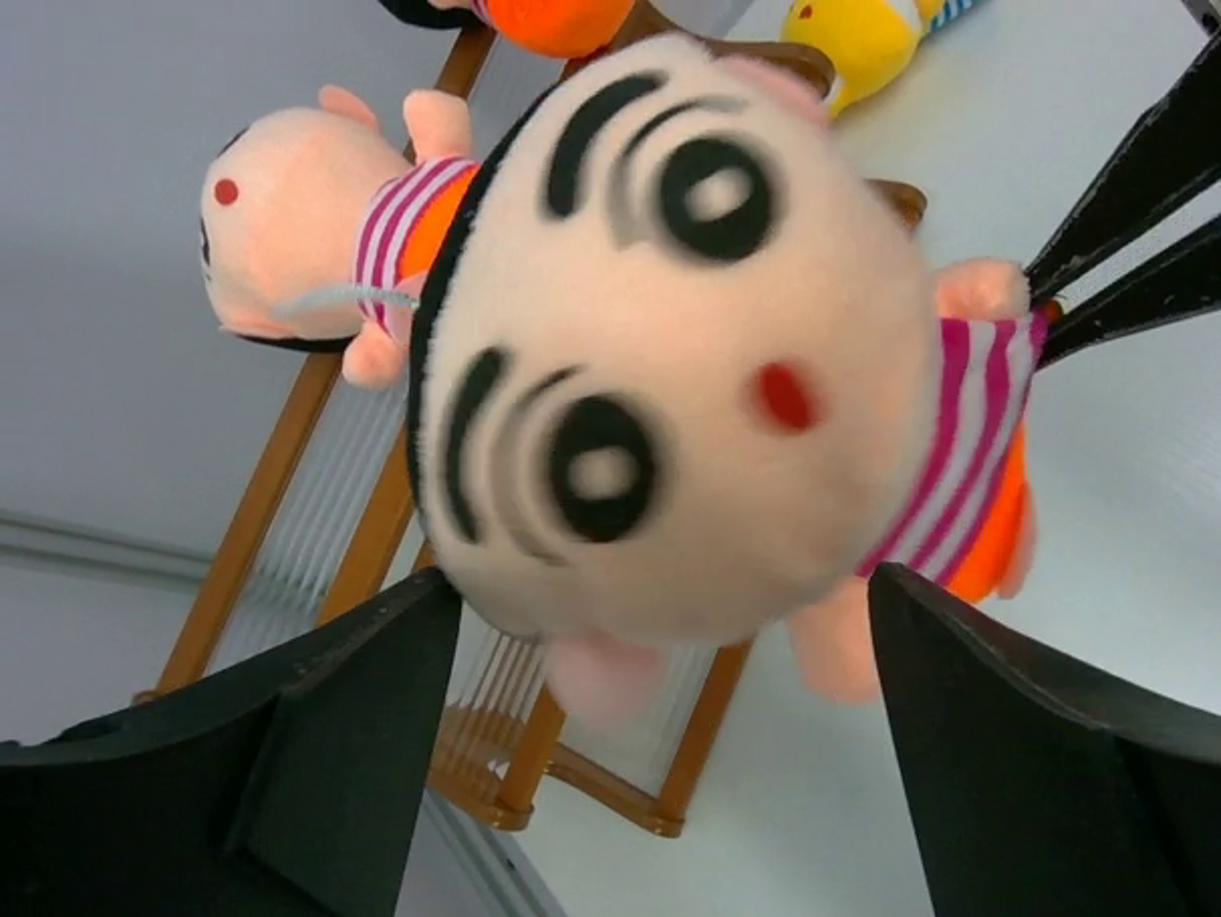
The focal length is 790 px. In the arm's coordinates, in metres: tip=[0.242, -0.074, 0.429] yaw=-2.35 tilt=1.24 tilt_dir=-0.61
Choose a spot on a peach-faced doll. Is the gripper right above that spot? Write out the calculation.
Peach-faced doll: pixel (665, 343)
Going straight down, the gripper lands at: (660, 586)
Gap right in the image ~ 0.017 m
Gap up in the image ~ 0.032 m
Image right, in the arm's axes = (cos(yaw), sin(yaw)) = (cos(-2.35), sin(-2.35)) = (-0.703, -0.711)
Image up, in the arm's axes = (-sin(yaw), cos(yaw)) = (0.711, -0.703)
Move = gap right * image right + gap up * image up = 0.017 * (-0.703, -0.711) + 0.032 * (0.711, -0.703) = (0.011, -0.035) m
Target = tip + move = (0.242, -0.074) + (0.011, -0.035) = (0.253, -0.109) m
Distance to move = sqrt(0.011**2 + (-0.035)**2) = 0.037 m
Lined up (within 0.02 m)? 0.037 >= 0.02, so no
